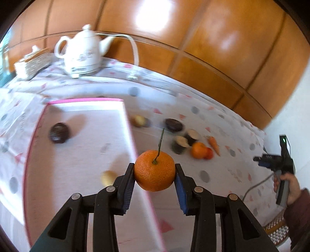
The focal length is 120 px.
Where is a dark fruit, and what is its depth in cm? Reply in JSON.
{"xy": [59, 133], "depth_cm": 16.0}
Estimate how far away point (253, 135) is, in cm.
47.3
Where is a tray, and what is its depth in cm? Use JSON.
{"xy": [131, 144], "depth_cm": 19.3}
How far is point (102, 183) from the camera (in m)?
0.16
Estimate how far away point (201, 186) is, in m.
0.22
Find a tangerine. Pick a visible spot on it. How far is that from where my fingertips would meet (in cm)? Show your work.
Where the fingertips would meet: pixel (153, 166), depth ≈ 13.1 cm
Tangerine: pixel (154, 170), depth ≈ 9.5 cm
Forward = object depth - fingertip depth = 9.5 - 13.1 = -3.6 cm
Right of the fingertips ≈ 0.1 cm
Down from the fingertips ≈ -0.5 cm
Straight-line distance = √(forward² + right² + down²) = √((-3.6)² + 0.1² + (-0.5)²) = 3.6 cm
